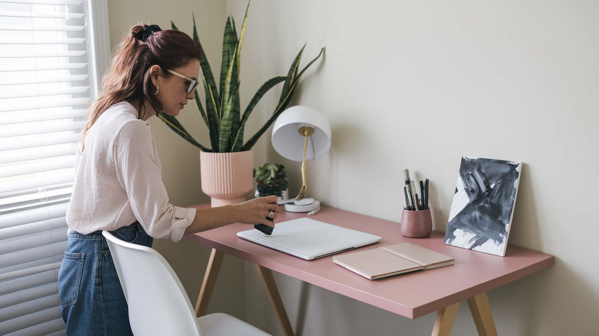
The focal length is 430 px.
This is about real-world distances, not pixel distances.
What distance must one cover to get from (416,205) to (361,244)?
253mm

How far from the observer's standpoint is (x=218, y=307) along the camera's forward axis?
2.30 meters

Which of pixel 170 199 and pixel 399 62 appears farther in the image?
pixel 170 199

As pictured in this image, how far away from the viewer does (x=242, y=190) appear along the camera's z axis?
1.77 meters

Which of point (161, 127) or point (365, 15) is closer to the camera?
point (365, 15)

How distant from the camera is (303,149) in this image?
5.96 feet

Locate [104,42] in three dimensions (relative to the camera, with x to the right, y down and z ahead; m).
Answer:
(-0.80, -0.52, 1.79)

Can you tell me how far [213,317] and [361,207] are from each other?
691 mm

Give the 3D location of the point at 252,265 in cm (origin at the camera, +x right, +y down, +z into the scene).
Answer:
(-25, 51, 228)

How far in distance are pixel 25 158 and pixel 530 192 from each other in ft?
5.70

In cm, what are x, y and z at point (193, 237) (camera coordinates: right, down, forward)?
(-37, 24, 152)

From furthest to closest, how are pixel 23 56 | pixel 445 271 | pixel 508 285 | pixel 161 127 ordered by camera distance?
1. pixel 161 127
2. pixel 23 56
3. pixel 508 285
4. pixel 445 271

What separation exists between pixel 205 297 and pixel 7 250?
76 cm

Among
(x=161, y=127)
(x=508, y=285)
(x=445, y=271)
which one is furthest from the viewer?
(x=161, y=127)

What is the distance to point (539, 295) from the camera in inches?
49.3

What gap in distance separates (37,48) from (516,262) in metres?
1.79

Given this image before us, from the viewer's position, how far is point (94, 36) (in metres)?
1.76

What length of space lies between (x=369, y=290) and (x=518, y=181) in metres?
0.58

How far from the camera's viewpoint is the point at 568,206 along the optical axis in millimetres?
1179

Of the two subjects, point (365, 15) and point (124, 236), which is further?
point (365, 15)

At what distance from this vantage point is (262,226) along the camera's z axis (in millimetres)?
1360

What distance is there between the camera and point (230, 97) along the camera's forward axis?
1.75 meters

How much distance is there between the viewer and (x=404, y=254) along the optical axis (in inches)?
47.2
